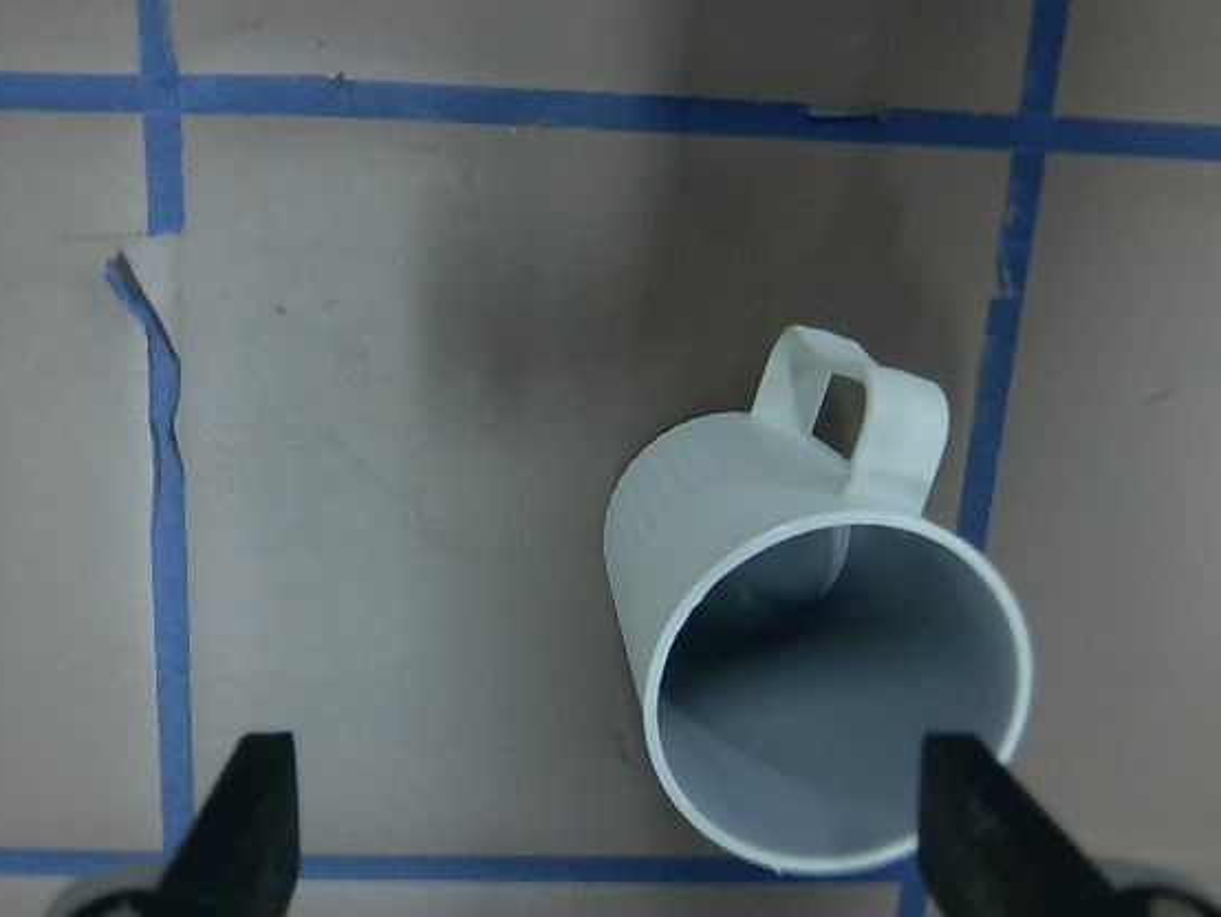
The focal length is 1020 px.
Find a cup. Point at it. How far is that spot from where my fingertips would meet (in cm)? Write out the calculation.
Where the fingertips would meet: at (600, 758), depth ≈ 16.0 cm
Cup: at (812, 629), depth ≈ 30.6 cm
Forward = object depth - fingertip depth = 30.6 - 16.0 = 14.6 cm
Right of the fingertips ≈ 7.4 cm
Down from the fingertips ≈ 1.3 cm
Total distance = √(forward² + right² + down²) = √(14.6² + 7.4² + 1.3²) = 16.4 cm
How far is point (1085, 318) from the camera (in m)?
0.298
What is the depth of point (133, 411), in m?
0.291
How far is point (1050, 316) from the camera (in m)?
0.298
